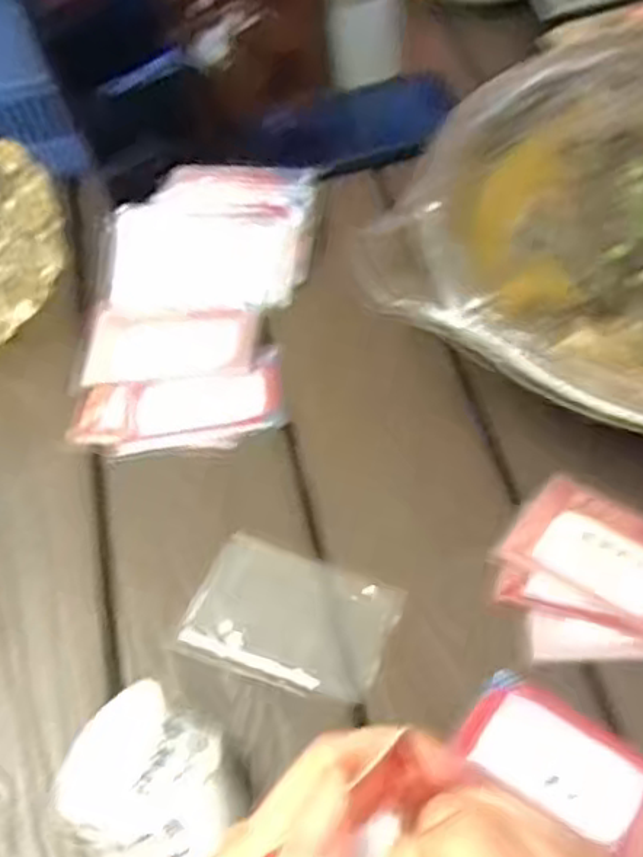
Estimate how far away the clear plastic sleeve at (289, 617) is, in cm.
39.3
